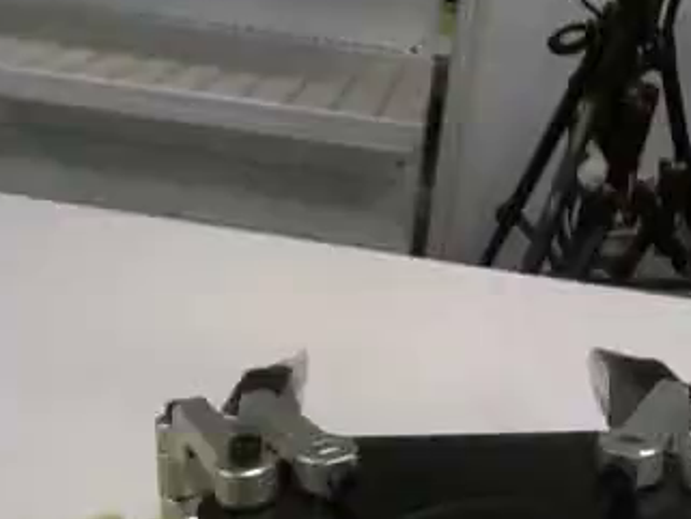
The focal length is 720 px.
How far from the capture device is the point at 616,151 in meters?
0.849

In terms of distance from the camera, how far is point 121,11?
1251mm

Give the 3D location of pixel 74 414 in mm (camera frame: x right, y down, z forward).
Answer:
(-106, 61, 301)

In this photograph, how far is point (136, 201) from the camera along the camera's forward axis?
53.47 inches

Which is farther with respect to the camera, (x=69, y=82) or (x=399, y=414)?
(x=69, y=82)

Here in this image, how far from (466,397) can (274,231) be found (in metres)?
1.037

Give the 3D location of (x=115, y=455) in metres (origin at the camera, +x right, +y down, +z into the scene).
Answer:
(-0.084, 0.072, 0.281)

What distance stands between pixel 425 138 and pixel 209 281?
425 millimetres

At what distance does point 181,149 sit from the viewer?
1292mm

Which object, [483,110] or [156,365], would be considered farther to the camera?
[483,110]

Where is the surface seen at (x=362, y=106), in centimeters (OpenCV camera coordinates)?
(2.4, -19.5, 91.0)

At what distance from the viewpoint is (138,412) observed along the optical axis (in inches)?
11.95

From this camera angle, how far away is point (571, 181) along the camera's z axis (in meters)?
0.949

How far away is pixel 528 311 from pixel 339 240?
0.939 metres

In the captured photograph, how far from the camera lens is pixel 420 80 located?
1046 millimetres

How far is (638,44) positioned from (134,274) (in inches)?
28.26

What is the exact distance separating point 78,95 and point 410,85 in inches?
17.08

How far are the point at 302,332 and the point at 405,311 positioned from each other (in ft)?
0.189

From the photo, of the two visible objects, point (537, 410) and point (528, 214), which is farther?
point (528, 214)

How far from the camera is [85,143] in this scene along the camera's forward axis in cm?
132.4

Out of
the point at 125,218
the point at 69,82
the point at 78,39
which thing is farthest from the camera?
the point at 78,39

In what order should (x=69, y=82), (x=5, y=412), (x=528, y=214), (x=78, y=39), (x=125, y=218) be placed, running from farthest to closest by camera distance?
(x=528, y=214)
(x=78, y=39)
(x=69, y=82)
(x=125, y=218)
(x=5, y=412)

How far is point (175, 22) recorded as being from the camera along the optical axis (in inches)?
47.53
